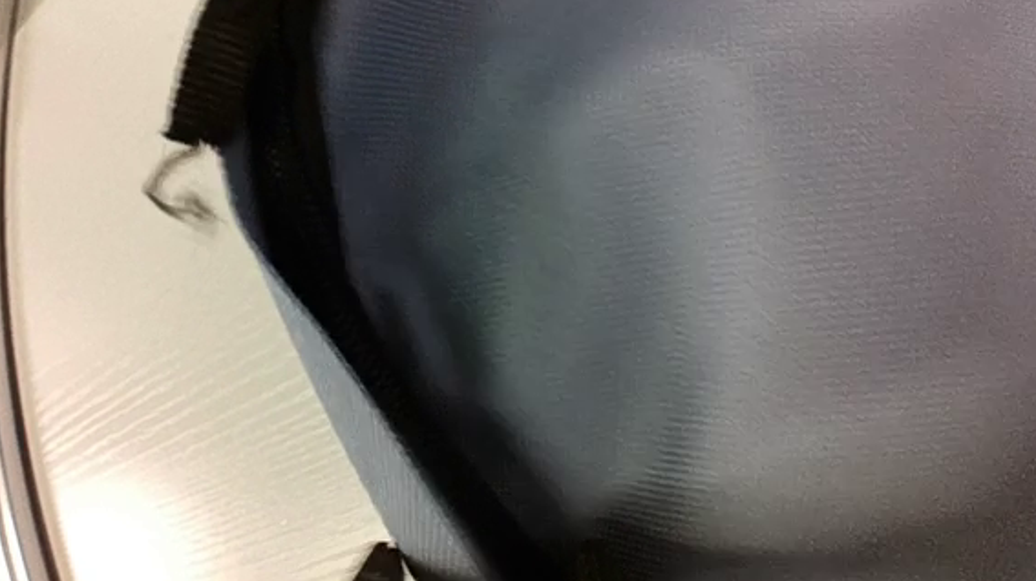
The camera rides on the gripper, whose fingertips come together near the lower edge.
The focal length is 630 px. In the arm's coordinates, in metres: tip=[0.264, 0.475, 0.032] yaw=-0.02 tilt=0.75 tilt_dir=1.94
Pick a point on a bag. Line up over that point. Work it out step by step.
Bag: at (655, 137)
Going straight down, the gripper lands at: (506, 563)
Gap right in the picture ≈ 0.027 m
Gap up in the picture ≈ 0.071 m
Picture right, in the arm's axes = (cos(yaw), sin(yaw)) = (cos(-0.02), sin(-0.02)) = (1.000, -0.020)
Picture up, in the arm's axes = (-sin(yaw), cos(yaw)) = (0.020, 1.000)
Move = gap right × picture right + gap up × picture up = 0.027 × (1.000, -0.020) + 0.071 × (0.020, 1.000) = (0.028, 0.070) m
New position = tip + move = (0.264, 0.475) + (0.028, 0.070) = (0.292, 0.545) m
Length of the move = √(0.028² + 0.070²) = 0.075 m
Lined up before moving (within 0.02 m)? 0.075 ≥ 0.02, so no
